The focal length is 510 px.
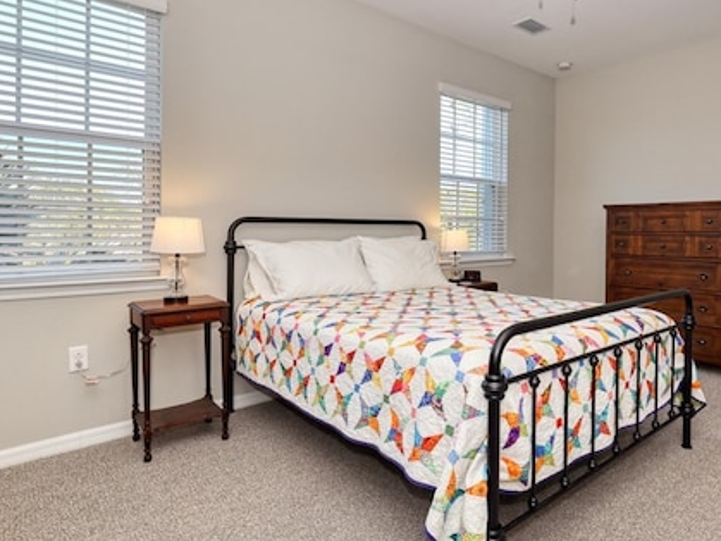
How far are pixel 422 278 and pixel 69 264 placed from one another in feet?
6.75

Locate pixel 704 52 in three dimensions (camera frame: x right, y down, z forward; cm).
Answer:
(302, -192, 398)

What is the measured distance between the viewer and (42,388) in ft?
9.31

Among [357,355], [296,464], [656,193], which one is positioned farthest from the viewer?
[656,193]

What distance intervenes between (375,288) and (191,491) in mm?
1559

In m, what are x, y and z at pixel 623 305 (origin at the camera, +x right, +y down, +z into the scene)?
(1.14, 0.15, 2.04)

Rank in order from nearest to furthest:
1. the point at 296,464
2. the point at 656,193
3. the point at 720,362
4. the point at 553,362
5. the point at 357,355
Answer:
the point at 553,362, the point at 357,355, the point at 296,464, the point at 720,362, the point at 656,193

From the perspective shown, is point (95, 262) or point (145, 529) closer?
point (145, 529)

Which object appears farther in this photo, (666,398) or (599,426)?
(666,398)

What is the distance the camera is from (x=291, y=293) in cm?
308

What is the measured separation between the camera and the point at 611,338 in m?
2.01

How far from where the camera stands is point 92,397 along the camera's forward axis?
9.76 ft

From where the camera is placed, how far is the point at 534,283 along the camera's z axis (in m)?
5.13

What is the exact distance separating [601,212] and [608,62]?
148cm

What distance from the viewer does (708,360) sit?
364cm

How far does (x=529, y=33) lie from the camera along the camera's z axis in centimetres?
406

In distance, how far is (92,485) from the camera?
2.51 metres

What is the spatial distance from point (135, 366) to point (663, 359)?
9.11 feet

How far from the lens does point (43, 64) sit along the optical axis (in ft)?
9.06

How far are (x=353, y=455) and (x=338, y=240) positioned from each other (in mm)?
1626

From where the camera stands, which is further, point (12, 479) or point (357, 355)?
point (12, 479)

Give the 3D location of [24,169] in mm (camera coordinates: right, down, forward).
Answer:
(-1612, -501, 2737)

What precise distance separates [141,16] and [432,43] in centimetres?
225
